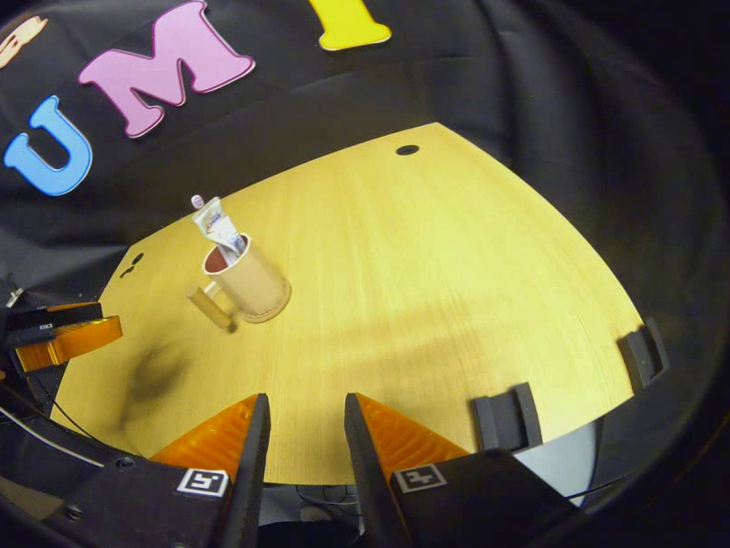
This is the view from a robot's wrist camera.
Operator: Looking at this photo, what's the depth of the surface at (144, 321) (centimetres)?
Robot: About 44.3 cm from the camera.
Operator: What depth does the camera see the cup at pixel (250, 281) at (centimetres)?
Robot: 32.2 cm.
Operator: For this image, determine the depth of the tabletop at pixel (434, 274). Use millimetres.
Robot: Around 331 mm.
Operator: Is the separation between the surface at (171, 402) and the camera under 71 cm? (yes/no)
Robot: Yes
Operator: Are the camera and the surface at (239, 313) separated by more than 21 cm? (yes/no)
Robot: Yes
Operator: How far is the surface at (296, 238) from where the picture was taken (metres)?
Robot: The surface at (296, 238) sits about 0.475 m away.
